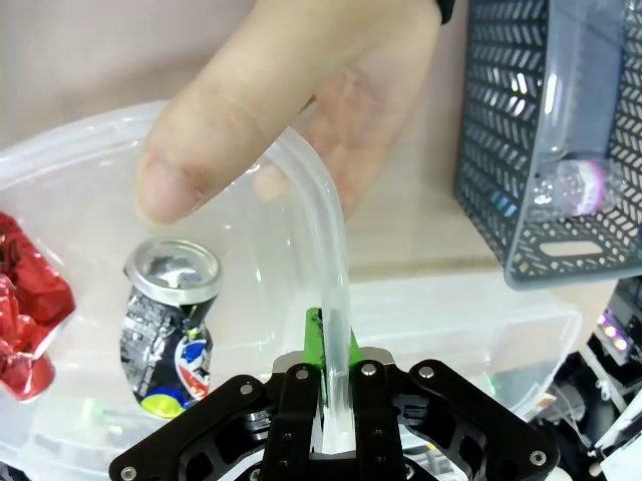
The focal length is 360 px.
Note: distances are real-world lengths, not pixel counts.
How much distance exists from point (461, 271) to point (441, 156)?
139 mm

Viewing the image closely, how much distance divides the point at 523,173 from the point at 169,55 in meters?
0.28

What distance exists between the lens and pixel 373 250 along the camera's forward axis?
359mm

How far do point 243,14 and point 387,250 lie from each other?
0.26m

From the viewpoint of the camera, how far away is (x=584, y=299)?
1.459 feet

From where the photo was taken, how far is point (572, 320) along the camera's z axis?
31.8cm

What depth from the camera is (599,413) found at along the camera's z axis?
1.38 m

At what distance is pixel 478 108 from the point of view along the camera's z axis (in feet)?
0.85

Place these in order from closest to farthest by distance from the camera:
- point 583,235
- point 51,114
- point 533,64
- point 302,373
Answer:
point 302,373, point 533,64, point 51,114, point 583,235

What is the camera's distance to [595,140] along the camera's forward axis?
1.019ft

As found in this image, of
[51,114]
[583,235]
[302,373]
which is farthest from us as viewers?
[583,235]

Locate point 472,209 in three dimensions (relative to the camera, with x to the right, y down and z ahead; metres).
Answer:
(0.130, -0.033, 0.292)

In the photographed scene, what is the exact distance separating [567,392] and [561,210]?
7.741 feet

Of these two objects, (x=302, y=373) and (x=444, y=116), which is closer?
(x=302, y=373)

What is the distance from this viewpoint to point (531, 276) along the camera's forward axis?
0.25 metres

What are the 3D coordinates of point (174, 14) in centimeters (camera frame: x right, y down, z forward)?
(-11.6, -18.4, 22.8)

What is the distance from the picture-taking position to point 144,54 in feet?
0.79

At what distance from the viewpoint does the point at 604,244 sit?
0.939 ft

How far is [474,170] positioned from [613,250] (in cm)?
17.4

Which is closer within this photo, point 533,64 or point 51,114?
point 533,64

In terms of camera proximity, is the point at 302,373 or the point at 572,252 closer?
the point at 302,373

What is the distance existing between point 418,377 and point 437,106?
257mm

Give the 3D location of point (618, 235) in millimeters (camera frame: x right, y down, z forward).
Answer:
(314, -13, 293)
